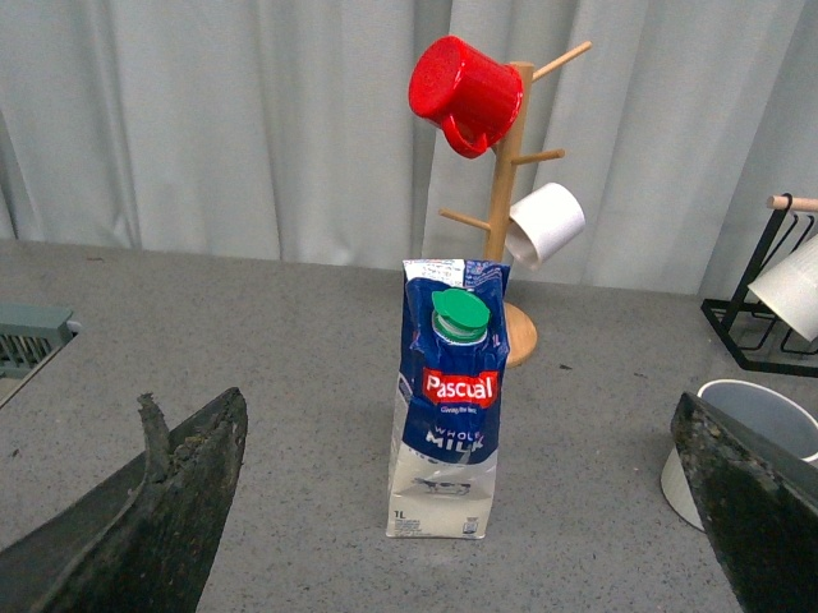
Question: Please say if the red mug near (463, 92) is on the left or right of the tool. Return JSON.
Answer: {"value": "right"}

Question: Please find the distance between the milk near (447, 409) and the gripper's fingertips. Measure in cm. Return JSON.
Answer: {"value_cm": 18.4}

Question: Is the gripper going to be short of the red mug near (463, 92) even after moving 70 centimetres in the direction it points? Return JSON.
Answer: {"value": false}

